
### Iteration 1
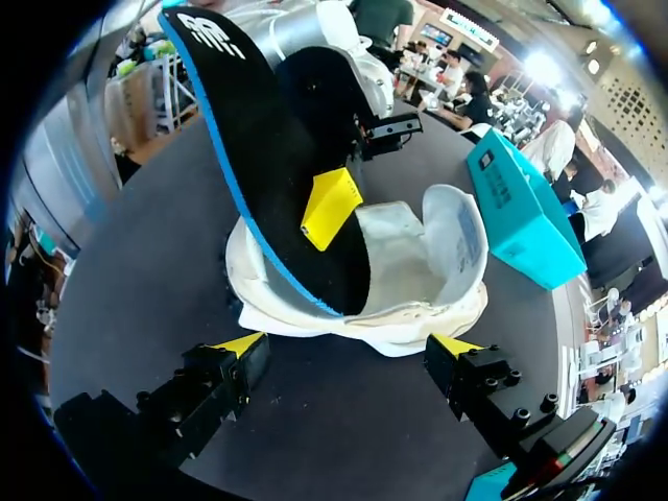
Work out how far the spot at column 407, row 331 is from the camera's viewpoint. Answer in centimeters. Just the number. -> 18.0
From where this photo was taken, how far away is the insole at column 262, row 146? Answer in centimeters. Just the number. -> 7.9

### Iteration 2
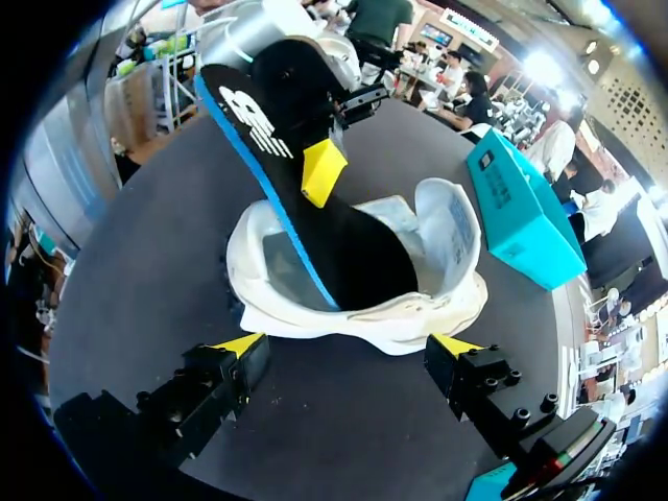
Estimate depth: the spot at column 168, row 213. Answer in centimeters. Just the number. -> 20.9
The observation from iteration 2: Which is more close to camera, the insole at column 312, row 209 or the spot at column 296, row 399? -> insole at column 312, row 209

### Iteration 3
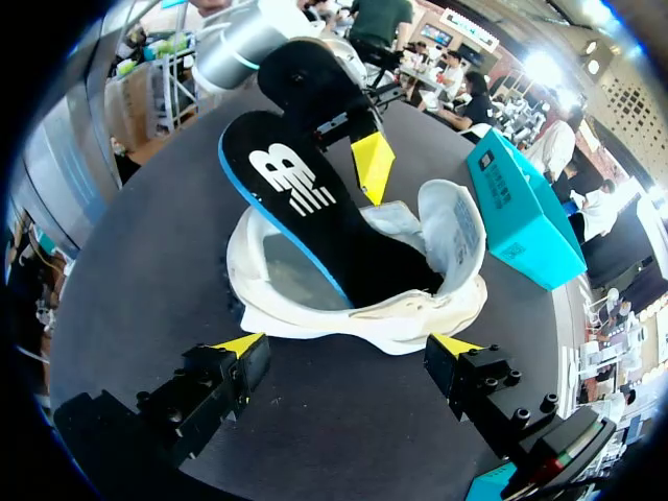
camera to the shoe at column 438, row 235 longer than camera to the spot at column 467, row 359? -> yes
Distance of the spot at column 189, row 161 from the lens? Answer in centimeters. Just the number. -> 25.4
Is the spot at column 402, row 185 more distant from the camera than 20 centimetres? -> yes
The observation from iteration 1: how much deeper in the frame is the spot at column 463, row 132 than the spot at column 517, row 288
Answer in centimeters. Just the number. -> 99.1
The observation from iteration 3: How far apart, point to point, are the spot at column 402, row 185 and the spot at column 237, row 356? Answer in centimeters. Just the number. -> 36.5
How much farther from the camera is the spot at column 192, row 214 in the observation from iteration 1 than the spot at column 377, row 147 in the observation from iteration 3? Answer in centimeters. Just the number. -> 9.6
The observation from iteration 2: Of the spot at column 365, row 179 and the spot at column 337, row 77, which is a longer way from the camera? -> spot at column 365, row 179
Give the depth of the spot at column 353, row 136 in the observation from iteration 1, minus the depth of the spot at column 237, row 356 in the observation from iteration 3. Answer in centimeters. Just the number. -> 6.3
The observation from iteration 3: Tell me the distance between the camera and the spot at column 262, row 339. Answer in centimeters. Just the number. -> 10.0
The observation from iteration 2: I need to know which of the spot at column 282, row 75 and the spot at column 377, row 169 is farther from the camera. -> spot at column 377, row 169
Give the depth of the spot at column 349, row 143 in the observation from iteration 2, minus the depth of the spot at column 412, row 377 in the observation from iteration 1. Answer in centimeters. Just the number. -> 16.8
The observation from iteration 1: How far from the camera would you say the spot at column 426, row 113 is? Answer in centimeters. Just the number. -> 166.8
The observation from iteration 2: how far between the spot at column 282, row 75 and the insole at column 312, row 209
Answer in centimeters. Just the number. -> 12.6
